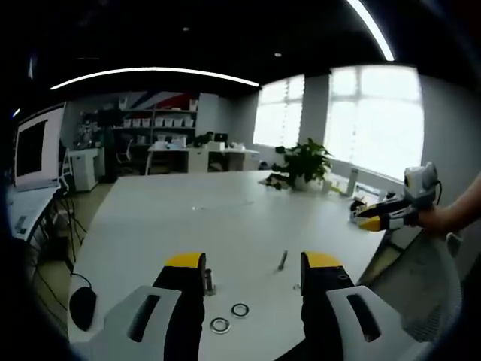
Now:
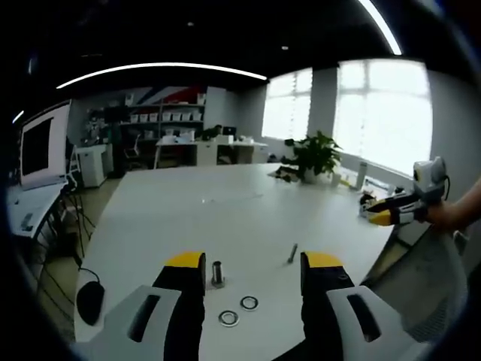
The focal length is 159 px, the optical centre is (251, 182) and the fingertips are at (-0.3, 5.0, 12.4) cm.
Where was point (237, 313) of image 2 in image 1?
[228, 320]
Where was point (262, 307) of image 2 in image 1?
[253, 314]
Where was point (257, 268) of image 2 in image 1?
[248, 275]
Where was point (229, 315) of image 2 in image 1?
[220, 322]
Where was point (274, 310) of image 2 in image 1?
[266, 317]
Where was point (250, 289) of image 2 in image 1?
[241, 296]
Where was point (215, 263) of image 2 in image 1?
[206, 271]
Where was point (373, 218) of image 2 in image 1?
[363, 224]
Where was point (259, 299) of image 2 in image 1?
[250, 306]
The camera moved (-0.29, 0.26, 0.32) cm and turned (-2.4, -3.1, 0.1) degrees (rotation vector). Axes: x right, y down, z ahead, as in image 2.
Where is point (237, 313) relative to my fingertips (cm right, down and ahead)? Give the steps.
Match in image 1: (228, 320)
Lens distortion: too large to triangulate
Estimated depth: about 21.8 cm
Right of the camera: about -2.4 cm
Down from the camera: about 24.0 cm
From the fingertips = (right, down, depth) - fingertips = (-2.4, 24.0, 21.8) - (-0.3, 5.0, 12.4) = (-2.1, 19.0, 9.4) cm
Between the fingers? no
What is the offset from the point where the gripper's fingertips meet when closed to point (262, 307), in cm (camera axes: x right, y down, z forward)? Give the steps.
Match in image 1: (253, 314)
Lens distortion: too large to triangulate
Estimated depth: about 23.7 cm
Right of the camera: about 2.2 cm
Down from the camera: about 23.9 cm
From the fingertips = (right, down, depth) - fingertips = (2.2, 23.9, 23.7) - (-0.3, 5.0, 12.4) = (2.5, 18.9, 11.3) cm
Between the fingers? no
